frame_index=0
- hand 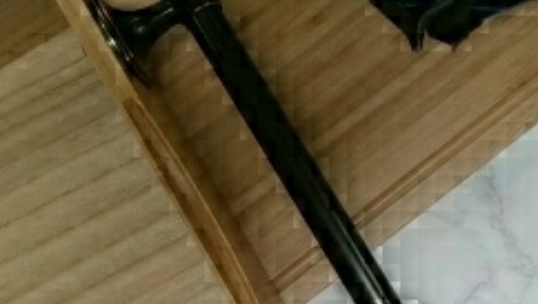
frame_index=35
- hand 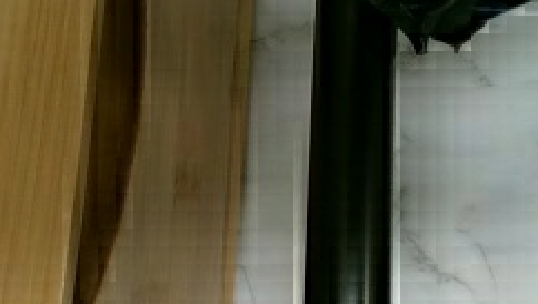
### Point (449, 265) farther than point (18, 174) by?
9.1 centimeters

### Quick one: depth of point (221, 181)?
22.0 centimeters

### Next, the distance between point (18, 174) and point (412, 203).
13.9 centimeters

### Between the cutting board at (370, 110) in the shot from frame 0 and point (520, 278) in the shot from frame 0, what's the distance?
14.0 centimeters

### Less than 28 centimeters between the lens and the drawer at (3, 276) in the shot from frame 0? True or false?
false

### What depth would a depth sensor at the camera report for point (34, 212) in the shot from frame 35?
13.5 centimeters

